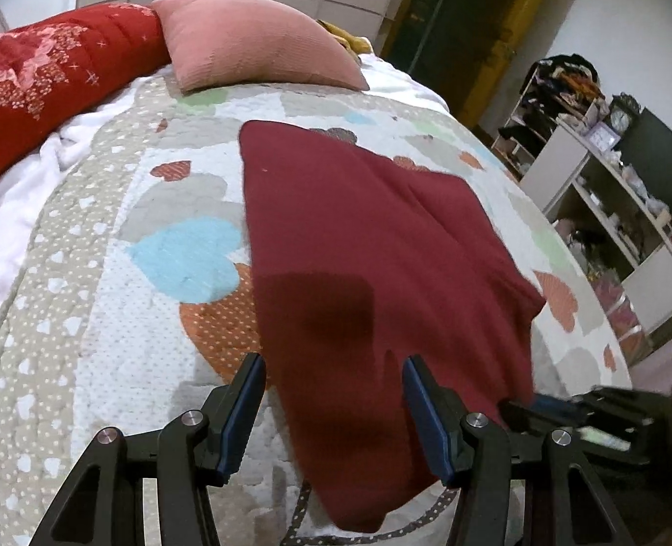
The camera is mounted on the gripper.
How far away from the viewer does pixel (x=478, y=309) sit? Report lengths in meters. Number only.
0.179
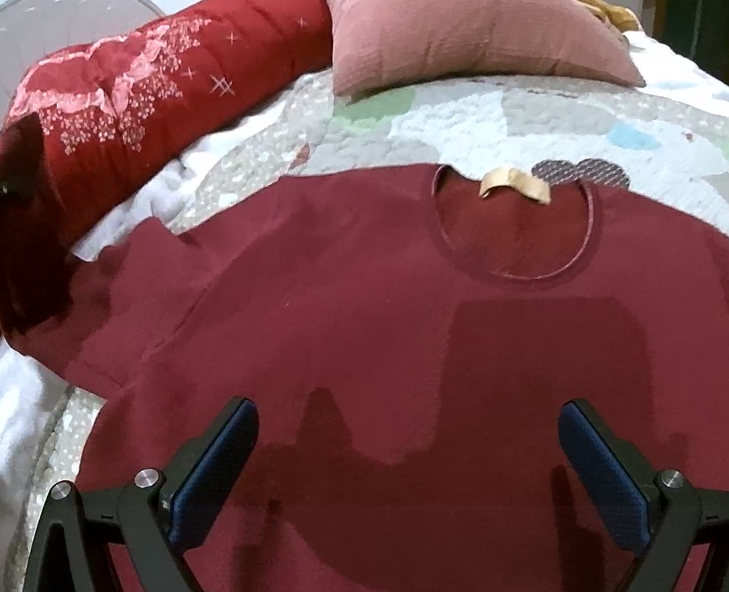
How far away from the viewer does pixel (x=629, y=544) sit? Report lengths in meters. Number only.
0.049
